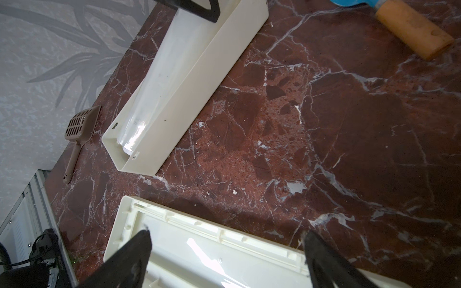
distance camera to the translucent plastic wrap roll: 22.9 centimeters
the translucent plastic wrap roll L-R distance from jaws: Left by 5.0 centimeters
